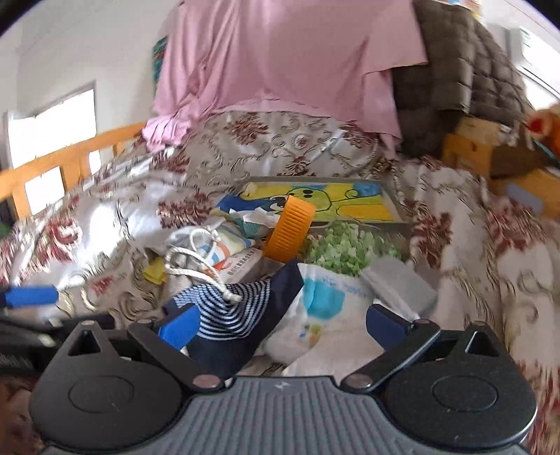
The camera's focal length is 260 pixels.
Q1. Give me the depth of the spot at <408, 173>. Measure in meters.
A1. It's roughly 0.672 m from the lens.

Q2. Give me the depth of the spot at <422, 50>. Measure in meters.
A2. It's roughly 0.582 m from the lens.

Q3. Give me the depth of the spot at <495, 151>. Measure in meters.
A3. It's roughly 0.426 m from the lens.

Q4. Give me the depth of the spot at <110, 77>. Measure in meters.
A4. It's roughly 1.084 m from the lens.

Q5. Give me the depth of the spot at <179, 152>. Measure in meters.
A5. It's roughly 0.775 m from the lens.

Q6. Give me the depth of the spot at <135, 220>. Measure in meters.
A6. It's roughly 0.425 m from the lens.

